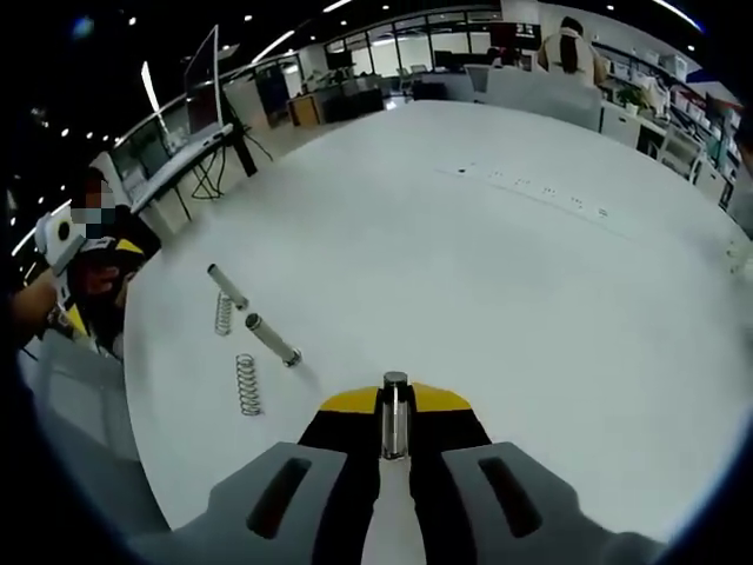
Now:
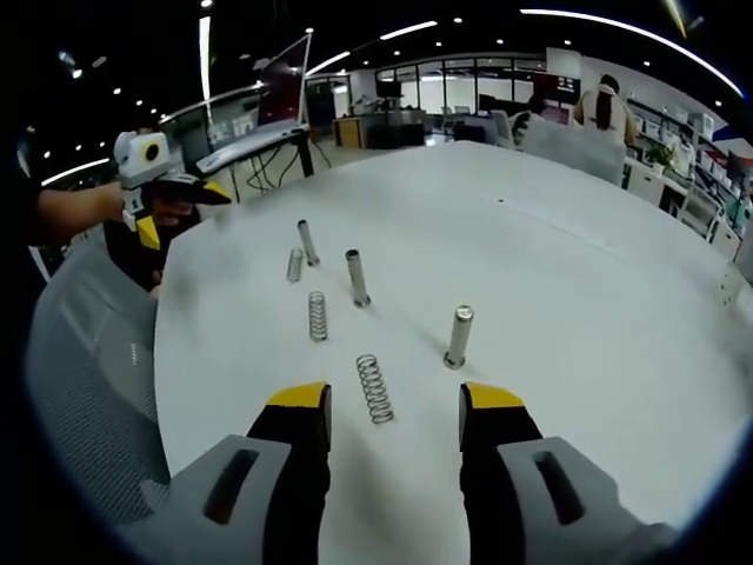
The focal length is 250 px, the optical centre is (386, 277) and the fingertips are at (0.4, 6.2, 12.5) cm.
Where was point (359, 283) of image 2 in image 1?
[277, 345]
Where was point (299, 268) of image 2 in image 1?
[228, 315]
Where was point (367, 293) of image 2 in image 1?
[294, 350]
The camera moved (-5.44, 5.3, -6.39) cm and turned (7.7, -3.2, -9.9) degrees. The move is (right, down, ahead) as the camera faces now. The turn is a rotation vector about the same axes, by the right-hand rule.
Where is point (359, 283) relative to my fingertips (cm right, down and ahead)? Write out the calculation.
Match in image 1: (277, 345)
Lens distortion: too large to triangulate
Depth ≈ 22.3 cm
Right of the camera = (x - centre x) * depth / focal length = (359 - 386) * 22.3 / 250 = -2.4 cm
Down from the camera = (y - centre y) * depth / focal length = (283 - 277) * 22.3 / 250 = 0.5 cm
From the fingertips = (right, down, depth) - fingertips = (-2.4, 0.5, 22.3) - (0.4, 6.2, 12.5) = (-2.8, -5.7, 9.8) cm
If I closed now, would that point be between the fingertips? no
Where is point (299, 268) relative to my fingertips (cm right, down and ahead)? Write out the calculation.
Match in image 1: (228, 315)
Lens distortion: too large to triangulate
Depth ≈ 29.2 cm
Right of the camera ≈ -10.6 cm
Down from the camera ≈ -1.1 cm
From the fingertips = (right, down, depth) - fingertips = (-10.6, -1.1, 29.2) - (0.4, 6.2, 12.5) = (-11.0, -7.3, 16.7) cm
If I closed now, would that point be between the fingertips? no
